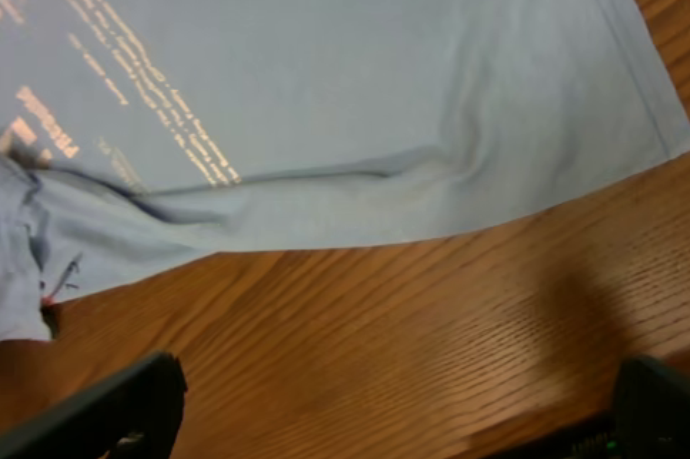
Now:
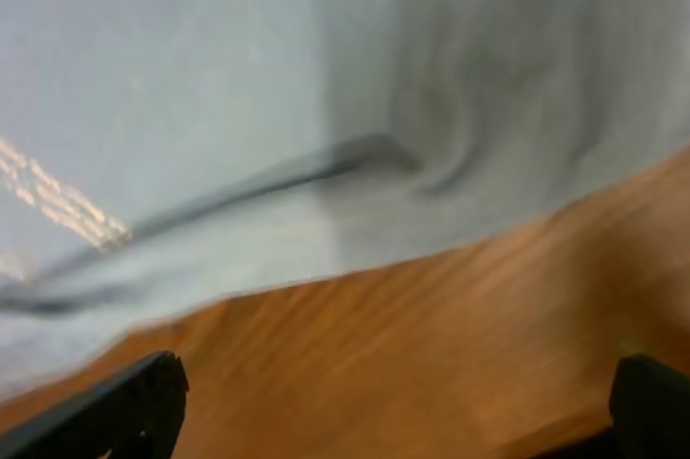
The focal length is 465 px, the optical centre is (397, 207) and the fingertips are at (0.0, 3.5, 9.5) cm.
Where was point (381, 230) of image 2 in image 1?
[418, 210]
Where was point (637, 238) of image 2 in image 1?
[591, 246]
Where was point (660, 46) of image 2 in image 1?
[611, 108]
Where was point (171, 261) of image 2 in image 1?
[263, 206]
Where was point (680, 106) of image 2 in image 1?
[624, 149]
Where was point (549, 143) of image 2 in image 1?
[539, 162]
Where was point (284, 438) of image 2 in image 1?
[288, 393]
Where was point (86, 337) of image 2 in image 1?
[181, 247]
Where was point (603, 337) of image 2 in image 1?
[563, 330]
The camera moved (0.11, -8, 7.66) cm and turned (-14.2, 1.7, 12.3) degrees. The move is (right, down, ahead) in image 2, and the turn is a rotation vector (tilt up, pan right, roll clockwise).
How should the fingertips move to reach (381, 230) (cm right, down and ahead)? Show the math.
Match in image 1: (418, 210)
Lens distortion: small
Corrected for the turn = (418, 210) rotated by (14.2, -1.7, -12.3) degrees = (392, 90)
Shift in y = 90 - 230 = -140 px
Pixels from centre = 90 - 207 = -117 px
Depth = (focal length · move down - pixels from centre · move ahead) / shift = (465 · (-8) - (-117) · 7.66) / (-140) = (-3720 - (-896.22)) / (-140) = -2823.78 / (-140) = 20.2 cm
Right of the camera = (x - centre x) · depth / focal length = (381 - 397) · 20.2 / 465 = -0.7 cm
Down from the camera = (y - centre y) · depth / focal length = (230 - 207) · 20.2 / 465 = 1.0 cm
From the fingertips = (right, down, depth) - fingertips = (-0.7, 1.0, 20.2) - (0.0, 3.5, 9.5) = (-0.7, -2.5, 10.7) cm
Between the fingers? no
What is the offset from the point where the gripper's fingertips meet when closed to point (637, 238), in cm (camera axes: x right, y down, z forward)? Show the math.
Match in image 1: (591, 246)
Lens distortion: small
Corrected for the turn = (591, 246) rotated by (14.2, -1.7, -12.3) degrees = (570, 90)
Shift in y = 90 - 238 = -148 px
Pixels from centre = 90 - 207 = -117 px
Depth = (focal length · move down - pixels from centre · move ahead) / shift = (465 · (-8) - (-117) · 7.66) / (-148) = (-3720 - (-896.22)) / (-148) = -2823.78 / (-148) = 19.1 cm
Right of the camera = (x - centre x) · depth / focal length = (637 - 397) · 19.1 / 465 = 9.9 cm
Down from the camera = (y - centre y) · depth / focal length = (238 - 207) · 19.1 / 465 = 1.3 cm
From the fingertips = (right, down, depth) - fingertips = (9.9, 1.3, 19.1) - (0.0, 3.5, 9.5) = (9.9, -2.2, 9.6) cm
Between the fingers? no
